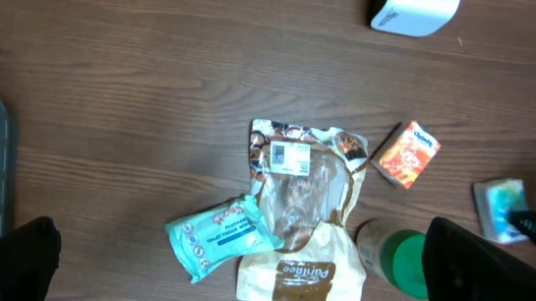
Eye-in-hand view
**Question:** What distance is the small orange box at pixel (401, 159) from the camera at? Roughly is fine. Reply in plain English.
**Answer:** The depth is 40cm.

**Question:** What is the depth value of the green-lidded jar at pixel (390, 243)? Roughly is fine. Reply in plain English.
**Answer:** Looks like 35cm.

**Question:** Does the small orange box at pixel (401, 159) fit in 14cm of space side to side? Answer yes or no.
**Answer:** yes

**Question:** What's the camera depth reading for the teal packet at pixel (222, 233)? Roughly is fine. Reply in plain English.
**Answer:** The camera is 37cm from the teal packet at pixel (222, 233).

**Question:** What's the 3D distance the small orange box at pixel (401, 159) to the teal packet at pixel (222, 233)? Roughly is fine. Reply in plain English.
**Answer:** Close to 24cm.

